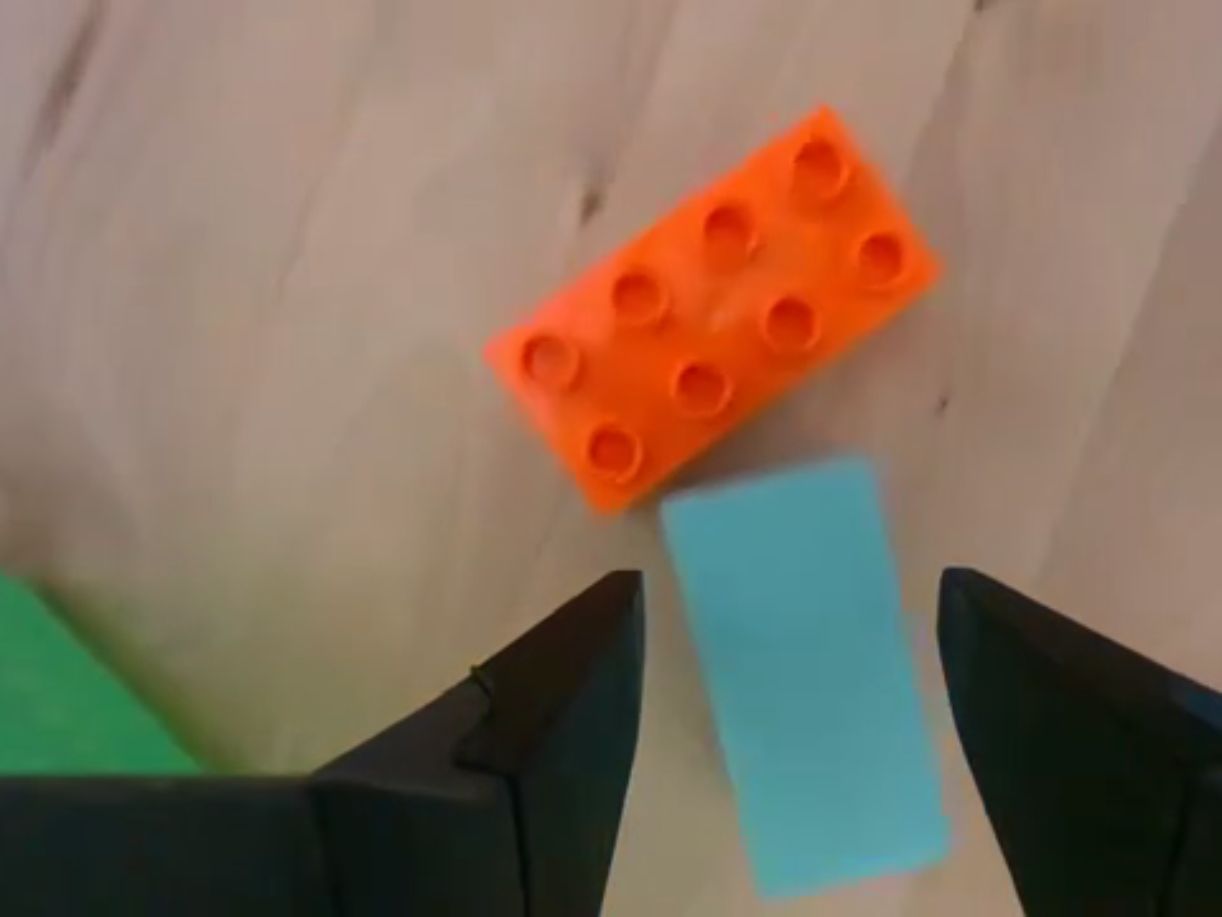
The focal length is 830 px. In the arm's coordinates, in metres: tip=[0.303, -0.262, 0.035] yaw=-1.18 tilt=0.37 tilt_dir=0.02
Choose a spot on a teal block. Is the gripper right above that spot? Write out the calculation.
Teal block: at (800, 668)
Where the gripper would land: (759, 592)
Offset right in the picture ≈ 0.007 m
Offset up in the picture ≈ -0.013 m
Picture right, in the arm's axes = (cos(yaw), sin(yaw)) = (cos(-1.18), sin(-1.18)) = (0.381, -0.925)
Picture up, in the arm's axes = (-sin(yaw), cos(yaw)) = (0.925, 0.381)
Move = offset right × picture right + offset up × picture up = 0.007 × (0.381, -0.925) + (-0.013) × (0.925, 0.381) = (-0.009, -0.011) m
Target = tip + move = (0.303, -0.262) + (-0.009, -0.011) = (0.294, -0.273) m
Distance to move = √((-0.009)² + (-0.011)²) = 0.014 m
Lined up (within 0.02 m)? 0.014 < 0.02, so yes
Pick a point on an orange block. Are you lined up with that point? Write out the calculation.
Orange block: at (716, 306)
Where the gripper would land: (759, 592)
Offset right in the picture ≈ -0.007 m
Offset up in the picture ≈ 0.042 m
Picture right, in the arm's axes = (cos(yaw), sin(yaw)) = (cos(-1.18), sin(-1.18)) = (0.381, -0.925)
Picture up, in the arm's axes = (-sin(yaw), cos(yaw)) = (0.925, 0.381)
Move = offset right × picture right + offset up × picture up = -0.007 × (0.381, -0.925) + 0.042 × (0.925, 0.381) = (0.036, 0.022) m
Target = tip + move = (0.303, -0.262) + (0.036, 0.022) = (0.339, -0.240) m
Distance to move = √(0.036² + 0.022²) = 0.042 m
Lined up (within 0.02 m)? 0.042 ≥ 0.02, so no
